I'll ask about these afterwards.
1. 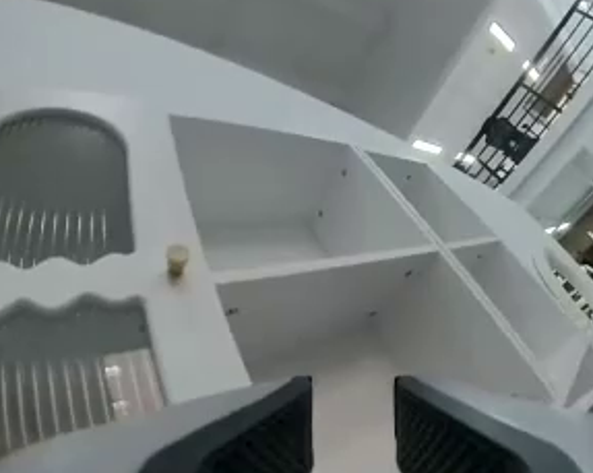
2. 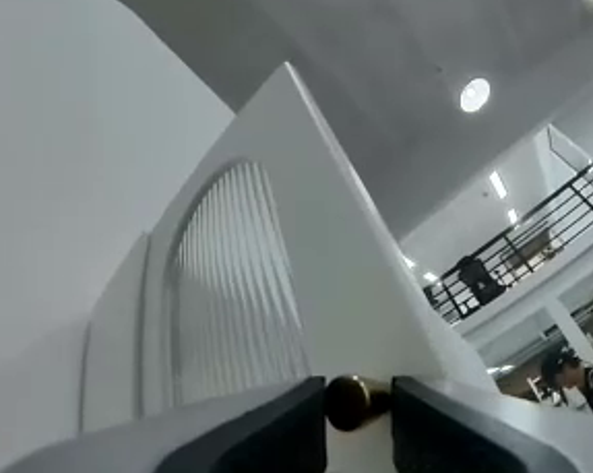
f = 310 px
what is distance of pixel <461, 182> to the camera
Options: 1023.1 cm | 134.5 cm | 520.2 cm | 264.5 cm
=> 520.2 cm
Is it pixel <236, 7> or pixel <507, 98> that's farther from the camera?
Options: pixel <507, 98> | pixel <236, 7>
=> pixel <507, 98>
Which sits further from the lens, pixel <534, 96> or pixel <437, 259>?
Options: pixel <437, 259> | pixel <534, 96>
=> pixel <437, 259>
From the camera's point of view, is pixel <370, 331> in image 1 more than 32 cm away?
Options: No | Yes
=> Yes
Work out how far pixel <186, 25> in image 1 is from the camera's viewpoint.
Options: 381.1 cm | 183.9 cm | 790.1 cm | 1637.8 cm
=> 381.1 cm
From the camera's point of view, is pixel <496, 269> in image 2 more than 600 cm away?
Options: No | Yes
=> No
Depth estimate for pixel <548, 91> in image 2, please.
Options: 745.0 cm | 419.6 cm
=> 419.6 cm
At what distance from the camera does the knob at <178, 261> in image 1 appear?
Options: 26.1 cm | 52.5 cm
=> 26.1 cm
